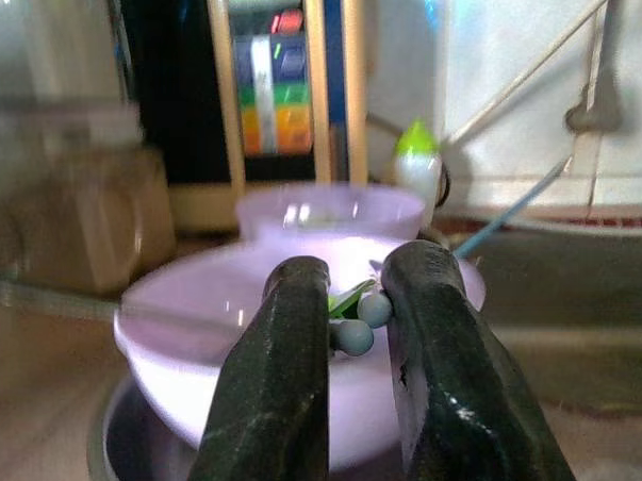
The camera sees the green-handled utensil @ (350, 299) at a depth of 10 centimetres.
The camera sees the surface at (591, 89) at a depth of 47 centimetres.
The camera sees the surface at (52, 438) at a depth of 19 centimetres.
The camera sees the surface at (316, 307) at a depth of 7 centimetres.
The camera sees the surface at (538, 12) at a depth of 48 centimetres.
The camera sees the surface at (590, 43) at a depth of 47 centimetres.
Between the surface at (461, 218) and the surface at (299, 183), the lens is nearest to the surface at (299, 183).
